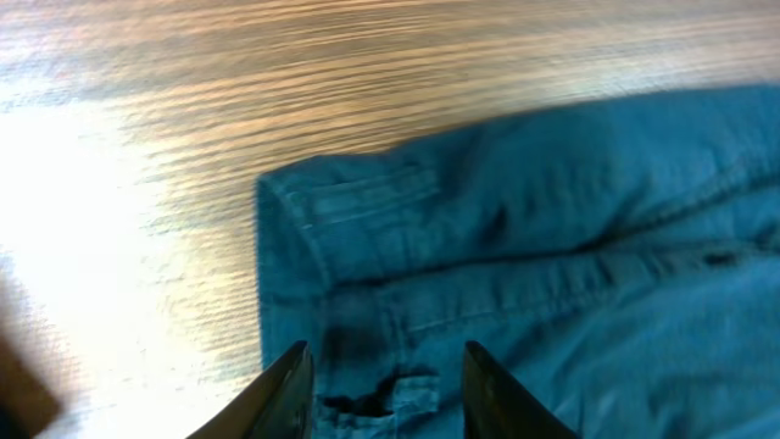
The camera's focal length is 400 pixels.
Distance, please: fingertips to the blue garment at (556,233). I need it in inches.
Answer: 3.2
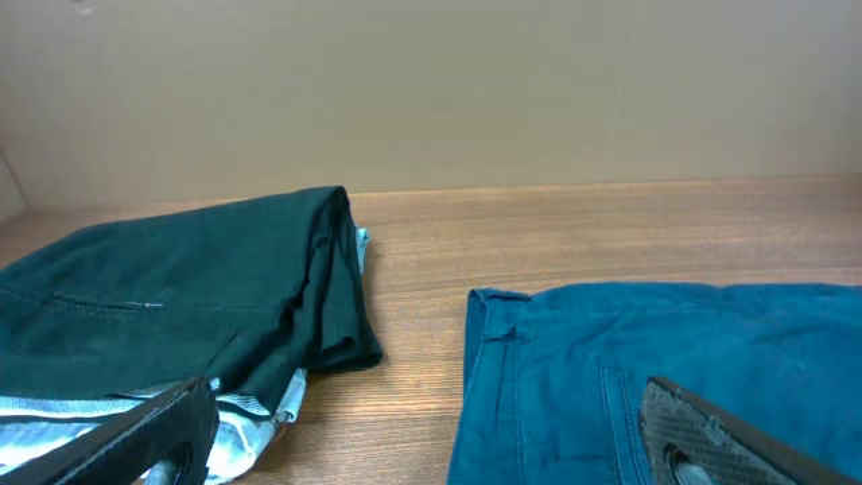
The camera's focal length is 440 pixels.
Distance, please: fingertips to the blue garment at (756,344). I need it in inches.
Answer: 13.2
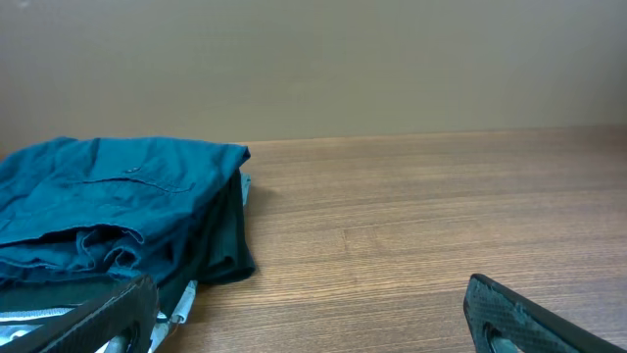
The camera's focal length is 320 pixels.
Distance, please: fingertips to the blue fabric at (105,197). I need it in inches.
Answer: 10.5
